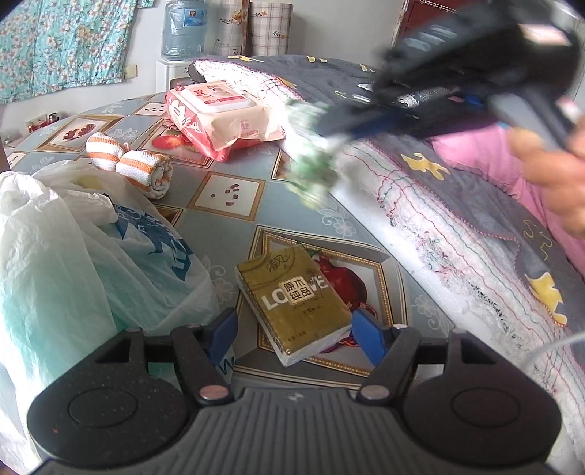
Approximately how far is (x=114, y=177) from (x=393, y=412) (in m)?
0.247

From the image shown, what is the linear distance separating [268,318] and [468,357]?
0.373 ft

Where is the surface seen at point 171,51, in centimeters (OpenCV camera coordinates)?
(-68.4, -109.5, 110.1)

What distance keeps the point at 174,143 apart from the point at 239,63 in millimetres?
223

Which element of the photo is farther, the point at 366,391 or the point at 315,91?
the point at 315,91

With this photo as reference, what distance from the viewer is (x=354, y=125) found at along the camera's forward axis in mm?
138

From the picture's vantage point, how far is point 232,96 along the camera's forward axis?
0.331 m

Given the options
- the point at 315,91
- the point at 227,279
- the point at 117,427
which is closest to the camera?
the point at 117,427

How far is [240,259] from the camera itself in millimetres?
219

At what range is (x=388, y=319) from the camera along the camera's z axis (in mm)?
203

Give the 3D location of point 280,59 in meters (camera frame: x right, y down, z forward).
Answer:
(-0.036, -0.460, 0.545)

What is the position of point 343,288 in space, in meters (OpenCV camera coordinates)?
(0.039, 0.031, 0.215)

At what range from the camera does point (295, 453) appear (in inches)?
1.63

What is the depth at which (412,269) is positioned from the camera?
23.7cm

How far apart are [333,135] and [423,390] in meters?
0.135

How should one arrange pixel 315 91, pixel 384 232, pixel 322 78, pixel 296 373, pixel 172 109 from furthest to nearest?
pixel 322 78 > pixel 315 91 > pixel 172 109 > pixel 384 232 > pixel 296 373

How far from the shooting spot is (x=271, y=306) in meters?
0.164

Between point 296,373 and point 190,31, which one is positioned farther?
point 190,31

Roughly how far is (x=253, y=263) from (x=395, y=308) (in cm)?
12.0

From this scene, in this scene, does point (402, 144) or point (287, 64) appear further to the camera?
point (287, 64)

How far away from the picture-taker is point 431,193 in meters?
0.249

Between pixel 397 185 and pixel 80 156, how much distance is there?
40.4cm

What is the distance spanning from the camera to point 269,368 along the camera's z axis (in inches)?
6.48
